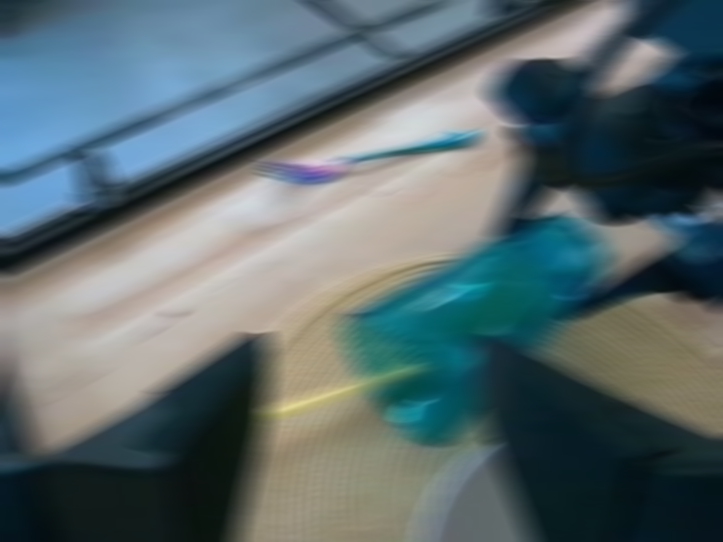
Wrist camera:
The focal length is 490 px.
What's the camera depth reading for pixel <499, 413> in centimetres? 9.6 centimeters
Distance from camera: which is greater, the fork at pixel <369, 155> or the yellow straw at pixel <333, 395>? the fork
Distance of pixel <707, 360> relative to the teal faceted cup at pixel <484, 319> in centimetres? 19.1 centimeters
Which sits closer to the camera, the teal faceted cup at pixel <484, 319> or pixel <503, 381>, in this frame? pixel <503, 381>
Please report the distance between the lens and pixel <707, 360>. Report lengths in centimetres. 35.4 centimeters
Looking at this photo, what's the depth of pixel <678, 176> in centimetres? 22.5 centimeters
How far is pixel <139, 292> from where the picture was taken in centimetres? 37.6 centimeters
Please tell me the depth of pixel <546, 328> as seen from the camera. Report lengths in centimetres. 29.8 centimeters
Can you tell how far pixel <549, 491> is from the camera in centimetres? 7.9 centimeters
